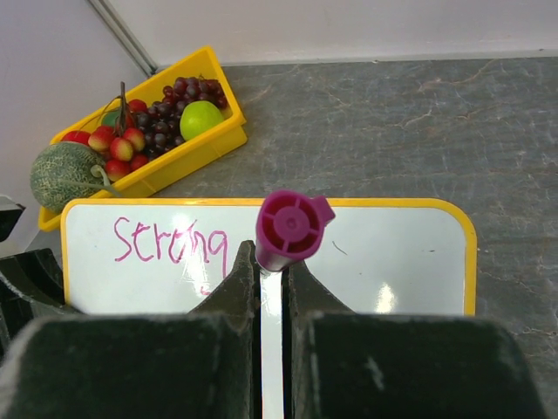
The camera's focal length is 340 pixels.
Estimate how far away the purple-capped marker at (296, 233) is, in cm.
7.2
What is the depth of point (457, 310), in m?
0.201
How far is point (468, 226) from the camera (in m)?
0.199
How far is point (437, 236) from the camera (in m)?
0.205
